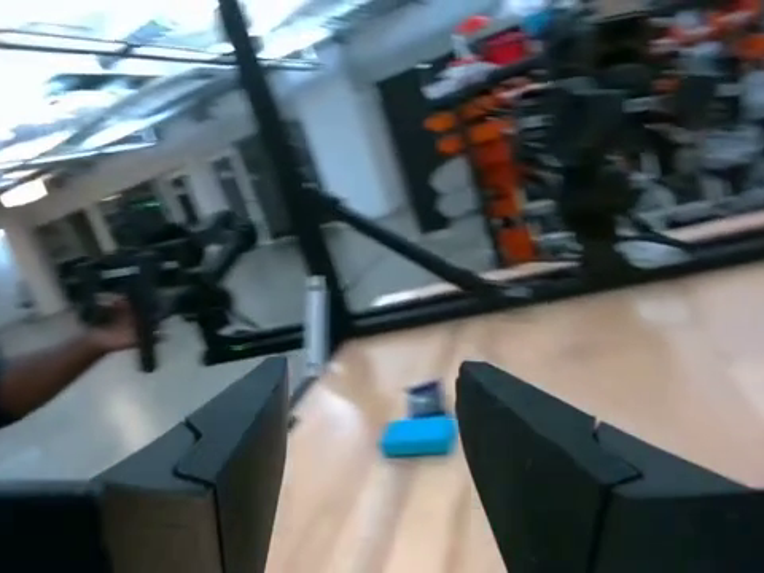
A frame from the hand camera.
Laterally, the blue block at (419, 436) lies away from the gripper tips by 7 centimeters to the right.
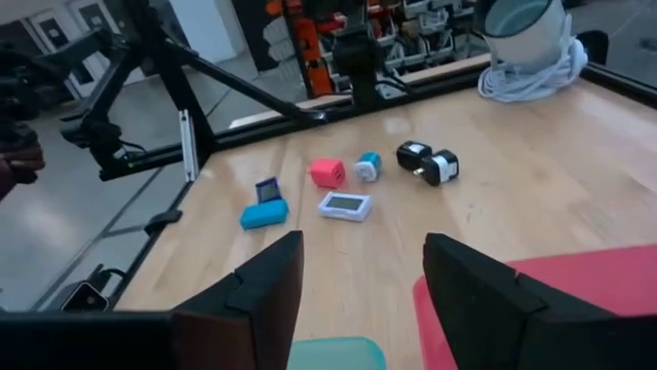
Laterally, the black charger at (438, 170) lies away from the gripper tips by 12 centimeters to the right.
